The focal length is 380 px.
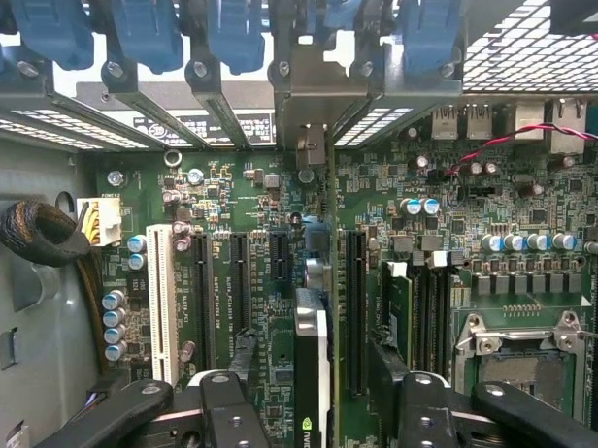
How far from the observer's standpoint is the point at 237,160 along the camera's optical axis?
0.664 feet

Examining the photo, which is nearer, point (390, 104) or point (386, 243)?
point (390, 104)

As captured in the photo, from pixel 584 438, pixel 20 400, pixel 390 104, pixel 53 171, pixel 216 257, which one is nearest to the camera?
pixel 584 438

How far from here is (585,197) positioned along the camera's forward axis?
0.213 meters

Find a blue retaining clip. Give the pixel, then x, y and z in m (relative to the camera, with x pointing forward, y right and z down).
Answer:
(233,30), at (0.080, -0.014, -0.041)

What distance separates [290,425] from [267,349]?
1.80 inches

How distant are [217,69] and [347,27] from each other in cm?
3.2

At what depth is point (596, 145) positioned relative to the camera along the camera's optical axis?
21.1 centimetres

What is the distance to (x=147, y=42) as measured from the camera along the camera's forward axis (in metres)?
0.080

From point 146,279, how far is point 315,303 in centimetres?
10.1

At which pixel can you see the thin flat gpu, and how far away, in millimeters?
(311, 373), 138 millimeters

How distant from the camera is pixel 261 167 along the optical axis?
20.3 centimetres

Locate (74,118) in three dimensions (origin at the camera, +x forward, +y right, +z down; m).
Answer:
(0.118, -0.071, -0.033)

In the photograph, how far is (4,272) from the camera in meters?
0.142

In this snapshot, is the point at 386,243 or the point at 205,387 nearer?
the point at 205,387

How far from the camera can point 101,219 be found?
17.9 cm

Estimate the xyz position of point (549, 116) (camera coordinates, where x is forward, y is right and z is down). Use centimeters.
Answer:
(18.0, 11.9, -5.1)

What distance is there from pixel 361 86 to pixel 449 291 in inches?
5.77

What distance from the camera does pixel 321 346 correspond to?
13.7 cm

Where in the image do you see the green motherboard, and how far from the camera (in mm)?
(490,213), 210 mm
